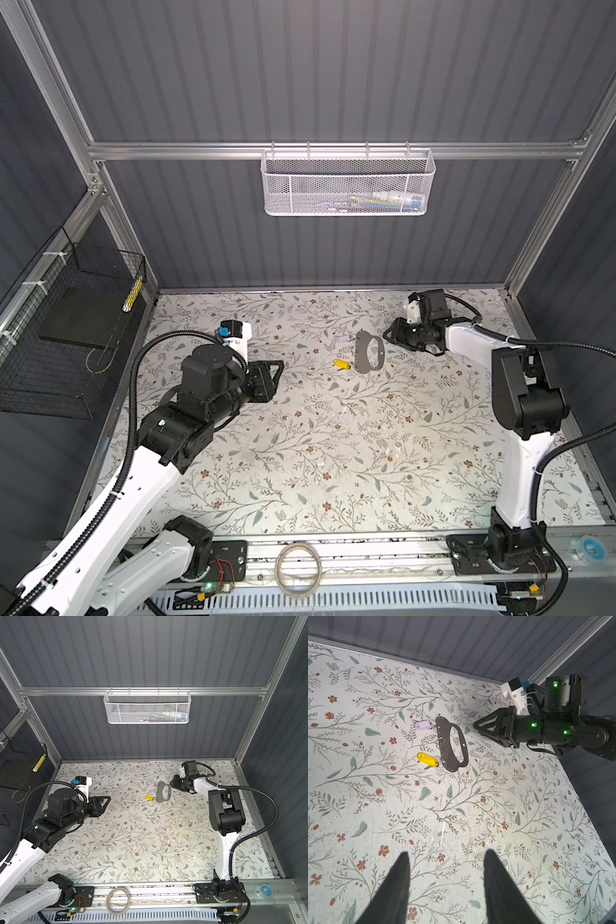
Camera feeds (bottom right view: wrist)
Prompt: Along the gripper's pointing direction, would the yellow key at (x=427, y=758) lie beyond a 400 millimeters advance? Reply YES or NO.
Response: NO

Prompt: Which side would I find the yellow key at (x=427, y=758) on relative to my fingers, left or right?
Response: left

Prompt: Along the gripper's pointing direction, would the lilac key at (x=422, y=725) lie beyond a 900 millimeters advance? Reply YES or NO.
Response: NO

Prompt: Should the end effector go left or right so it's aligned with the lilac key at (x=422, y=725)?
Response: left

